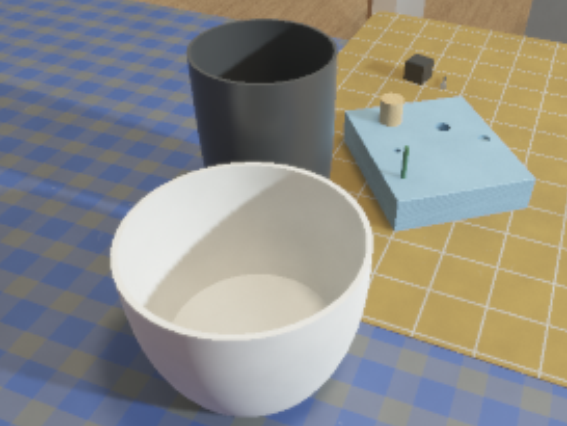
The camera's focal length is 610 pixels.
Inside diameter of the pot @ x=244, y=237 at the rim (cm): 13.5
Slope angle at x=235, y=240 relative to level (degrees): 77
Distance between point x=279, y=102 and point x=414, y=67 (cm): 31.1
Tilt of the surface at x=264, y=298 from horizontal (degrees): 0
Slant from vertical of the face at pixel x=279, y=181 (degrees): 1
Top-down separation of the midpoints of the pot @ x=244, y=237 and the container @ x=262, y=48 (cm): 13.8
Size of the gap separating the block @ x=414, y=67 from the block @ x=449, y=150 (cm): 7.9
